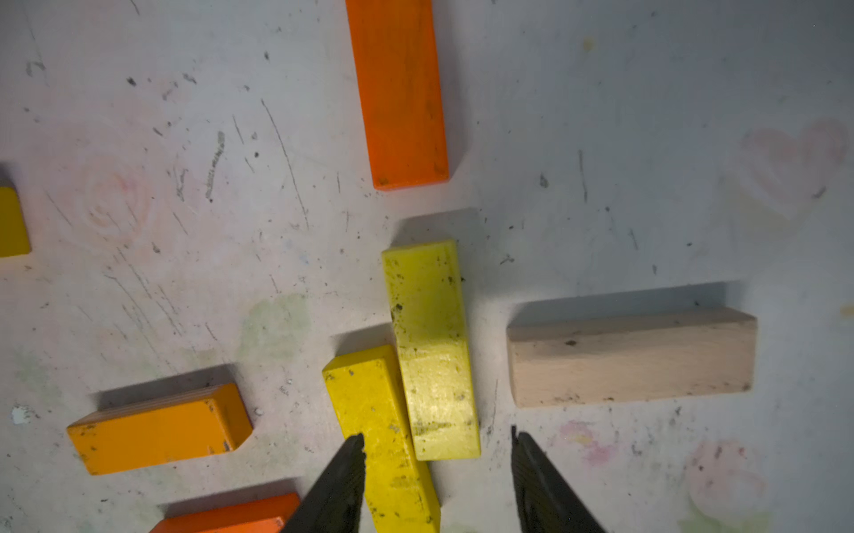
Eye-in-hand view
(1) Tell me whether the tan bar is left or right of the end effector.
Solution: Right
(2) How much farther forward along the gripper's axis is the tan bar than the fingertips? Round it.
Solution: 3 cm
